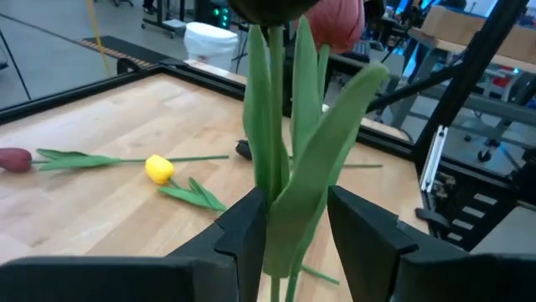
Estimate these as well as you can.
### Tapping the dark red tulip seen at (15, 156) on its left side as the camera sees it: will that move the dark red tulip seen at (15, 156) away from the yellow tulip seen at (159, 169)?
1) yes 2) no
2

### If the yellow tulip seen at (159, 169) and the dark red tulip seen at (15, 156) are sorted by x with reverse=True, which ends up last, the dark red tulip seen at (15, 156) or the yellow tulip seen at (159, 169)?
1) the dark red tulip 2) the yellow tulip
1

